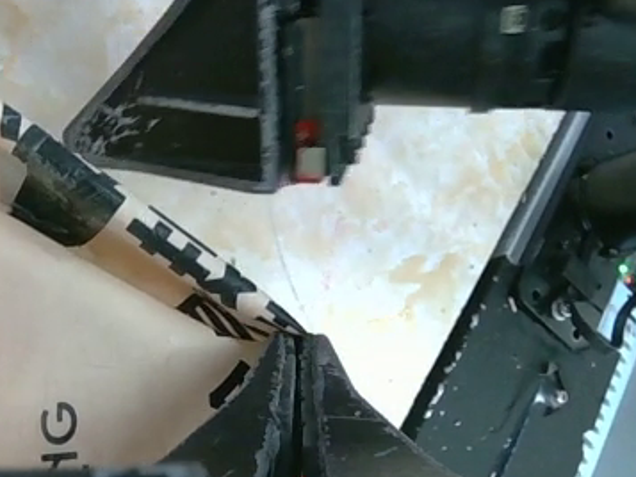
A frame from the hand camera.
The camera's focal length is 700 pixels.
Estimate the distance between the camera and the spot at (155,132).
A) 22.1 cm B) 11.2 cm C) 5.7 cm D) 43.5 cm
A) 22.1 cm
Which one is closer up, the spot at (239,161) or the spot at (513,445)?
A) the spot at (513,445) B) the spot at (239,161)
B) the spot at (239,161)
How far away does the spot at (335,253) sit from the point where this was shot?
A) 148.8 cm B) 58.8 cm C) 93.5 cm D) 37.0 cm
D) 37.0 cm
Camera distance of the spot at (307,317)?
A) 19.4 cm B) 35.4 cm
B) 35.4 cm
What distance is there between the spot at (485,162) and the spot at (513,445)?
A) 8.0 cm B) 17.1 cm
B) 17.1 cm
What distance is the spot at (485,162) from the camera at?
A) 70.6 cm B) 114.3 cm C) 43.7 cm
C) 43.7 cm
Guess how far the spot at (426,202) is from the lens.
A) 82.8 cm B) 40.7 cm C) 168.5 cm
B) 40.7 cm
